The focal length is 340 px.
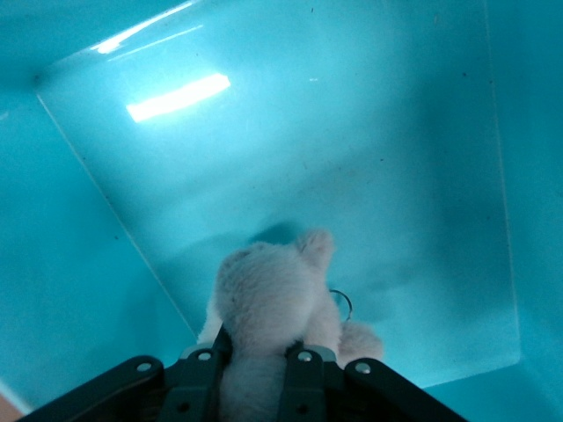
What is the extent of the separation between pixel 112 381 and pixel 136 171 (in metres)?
0.118

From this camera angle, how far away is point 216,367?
0.113 m

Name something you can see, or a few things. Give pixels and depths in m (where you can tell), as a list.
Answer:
- small metal ring [342,303]
- pale plush toy [274,303]: 0.137 m

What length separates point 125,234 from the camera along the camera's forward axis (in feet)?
0.665

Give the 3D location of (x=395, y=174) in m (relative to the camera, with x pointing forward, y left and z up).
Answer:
(0.193, -0.063, 0.023)

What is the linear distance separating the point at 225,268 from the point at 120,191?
8.9cm

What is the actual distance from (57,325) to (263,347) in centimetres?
9.3

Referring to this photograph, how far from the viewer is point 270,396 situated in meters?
0.104

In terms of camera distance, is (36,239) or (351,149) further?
(351,149)

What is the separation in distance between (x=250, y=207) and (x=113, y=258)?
8.1 centimetres

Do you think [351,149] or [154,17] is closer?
[154,17]

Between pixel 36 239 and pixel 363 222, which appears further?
pixel 363 222

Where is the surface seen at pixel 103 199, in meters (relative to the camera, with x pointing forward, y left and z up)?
(0.194, 0.103, 0.009)

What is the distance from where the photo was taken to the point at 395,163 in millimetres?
191

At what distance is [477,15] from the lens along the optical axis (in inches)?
6.31

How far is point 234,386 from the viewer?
10.9 cm

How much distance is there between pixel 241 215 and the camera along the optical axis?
20.3cm

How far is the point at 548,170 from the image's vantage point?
0.529ft
